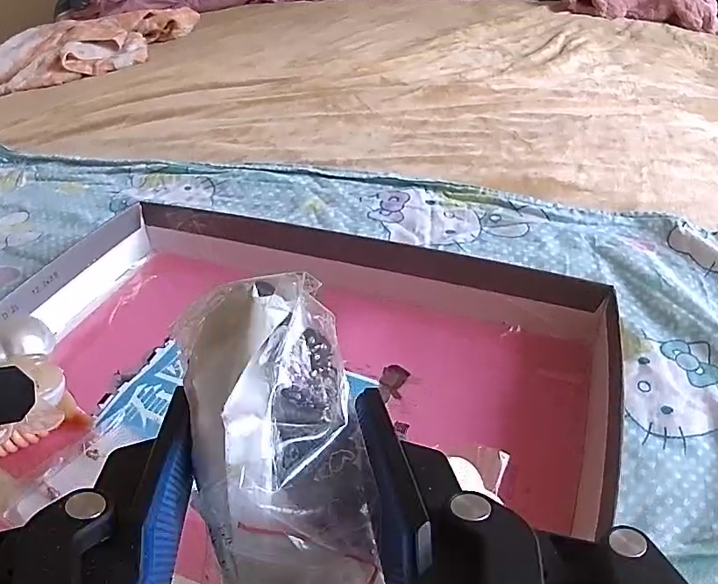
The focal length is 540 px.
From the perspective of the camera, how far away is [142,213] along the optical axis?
0.34m

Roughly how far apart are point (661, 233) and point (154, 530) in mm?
381

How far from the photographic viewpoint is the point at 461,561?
0.243 ft

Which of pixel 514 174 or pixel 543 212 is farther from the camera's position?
pixel 514 174

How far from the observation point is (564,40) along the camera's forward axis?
84.6 cm

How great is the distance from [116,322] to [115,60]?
0.78 metres

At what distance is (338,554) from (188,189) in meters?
0.38

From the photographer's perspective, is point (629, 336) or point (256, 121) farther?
point (256, 121)

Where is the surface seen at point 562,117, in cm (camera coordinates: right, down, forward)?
(23.0, -18.8, 54.4)

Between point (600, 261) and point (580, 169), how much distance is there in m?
0.15

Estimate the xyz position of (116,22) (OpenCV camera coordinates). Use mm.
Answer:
(-510, -588, 974)

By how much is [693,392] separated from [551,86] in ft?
1.65

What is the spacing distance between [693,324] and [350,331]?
20.3 cm

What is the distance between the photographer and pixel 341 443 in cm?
10.1

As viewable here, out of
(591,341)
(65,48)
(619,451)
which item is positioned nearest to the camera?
(619,451)

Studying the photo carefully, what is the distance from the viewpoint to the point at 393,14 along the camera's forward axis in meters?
1.05

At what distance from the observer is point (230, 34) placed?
3.237ft

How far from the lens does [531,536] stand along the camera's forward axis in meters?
0.07

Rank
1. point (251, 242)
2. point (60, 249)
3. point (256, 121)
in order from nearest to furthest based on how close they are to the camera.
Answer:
point (251, 242) < point (60, 249) < point (256, 121)

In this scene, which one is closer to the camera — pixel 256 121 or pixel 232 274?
pixel 232 274

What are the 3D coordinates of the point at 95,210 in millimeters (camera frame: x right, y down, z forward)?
(-214, -66, 398)

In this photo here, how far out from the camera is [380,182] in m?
0.41

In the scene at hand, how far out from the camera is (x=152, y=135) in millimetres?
534
